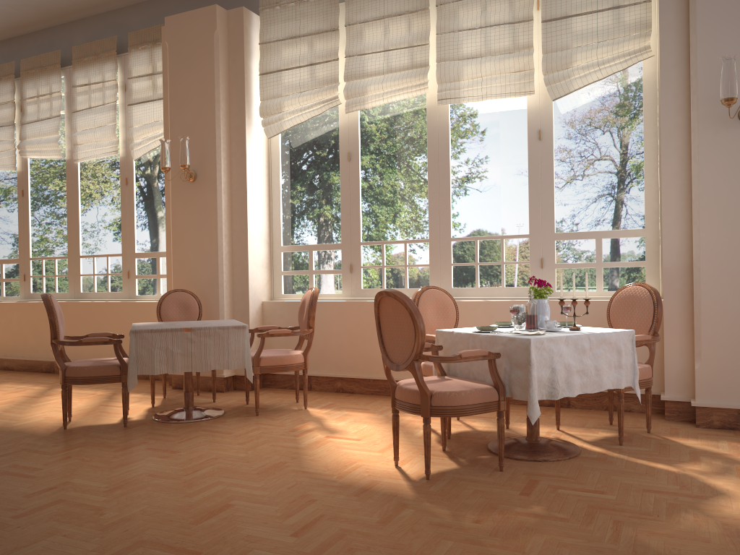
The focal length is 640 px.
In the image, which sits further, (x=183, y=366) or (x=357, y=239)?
(x=357, y=239)

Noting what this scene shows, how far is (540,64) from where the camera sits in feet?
16.3

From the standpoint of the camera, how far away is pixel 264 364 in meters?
4.69

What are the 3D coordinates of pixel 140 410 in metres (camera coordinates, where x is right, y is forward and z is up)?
(-1.78, 4.98, -0.97)

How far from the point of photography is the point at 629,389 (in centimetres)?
370

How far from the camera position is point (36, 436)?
4.15m

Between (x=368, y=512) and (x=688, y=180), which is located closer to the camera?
(x=368, y=512)

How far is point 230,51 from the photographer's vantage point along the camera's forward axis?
5.81 meters

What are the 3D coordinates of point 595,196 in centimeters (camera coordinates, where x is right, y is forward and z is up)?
(169, 481, 66)

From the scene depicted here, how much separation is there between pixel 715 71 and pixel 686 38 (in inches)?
14.0

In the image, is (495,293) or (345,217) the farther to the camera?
(345,217)

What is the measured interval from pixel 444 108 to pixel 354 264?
154cm

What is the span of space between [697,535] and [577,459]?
104cm

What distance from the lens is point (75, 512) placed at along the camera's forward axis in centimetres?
276

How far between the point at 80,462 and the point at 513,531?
7.85 ft

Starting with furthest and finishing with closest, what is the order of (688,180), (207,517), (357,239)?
(357,239) > (688,180) > (207,517)

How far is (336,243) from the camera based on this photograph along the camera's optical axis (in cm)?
576

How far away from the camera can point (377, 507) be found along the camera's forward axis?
108 inches

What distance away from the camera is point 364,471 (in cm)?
327

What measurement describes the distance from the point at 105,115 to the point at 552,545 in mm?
6388

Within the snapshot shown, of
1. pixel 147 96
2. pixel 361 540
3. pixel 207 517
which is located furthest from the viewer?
pixel 147 96

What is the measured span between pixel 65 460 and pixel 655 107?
4.50 m

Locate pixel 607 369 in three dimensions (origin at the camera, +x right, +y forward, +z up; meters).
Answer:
(1.25, 3.38, -0.44)
